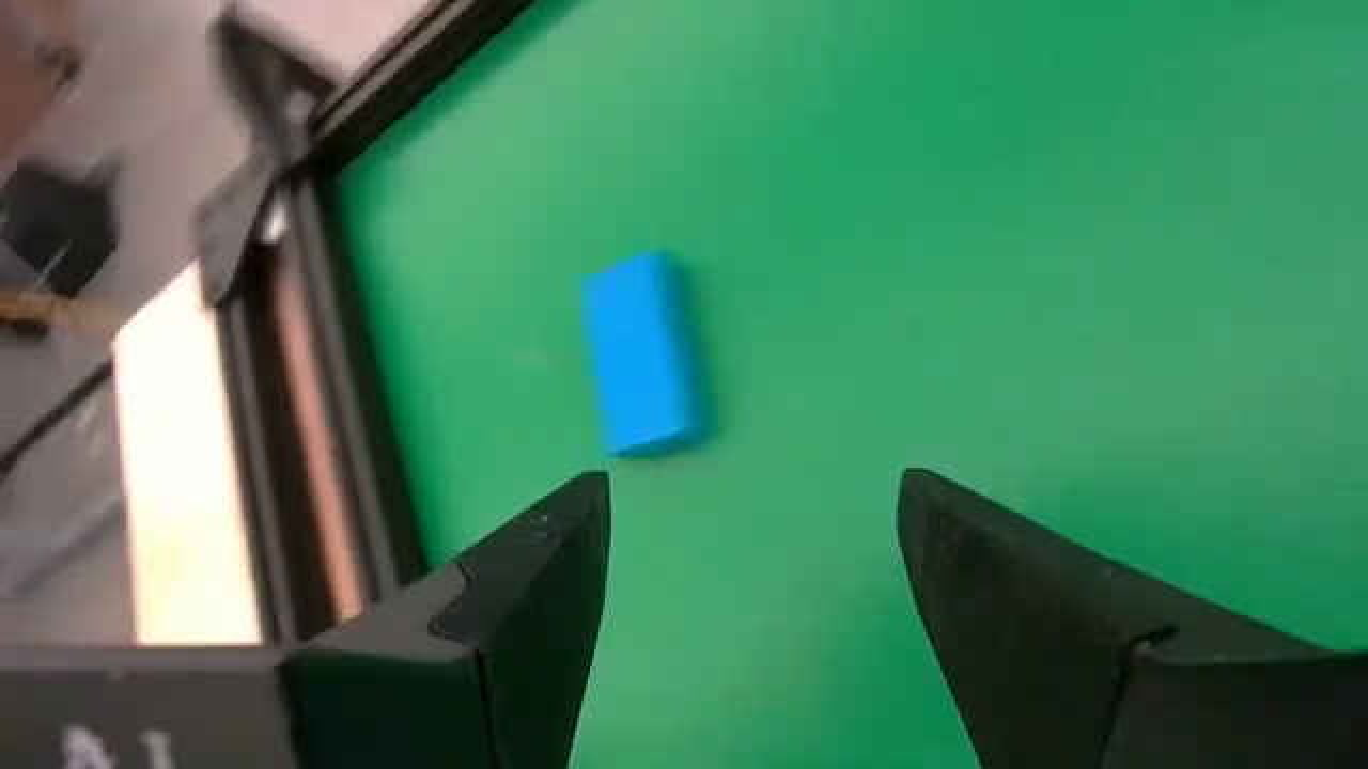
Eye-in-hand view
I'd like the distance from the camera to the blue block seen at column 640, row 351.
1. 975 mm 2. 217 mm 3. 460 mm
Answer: 2
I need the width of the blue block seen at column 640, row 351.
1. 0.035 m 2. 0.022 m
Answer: 1
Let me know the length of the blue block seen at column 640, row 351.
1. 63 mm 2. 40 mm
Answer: 1
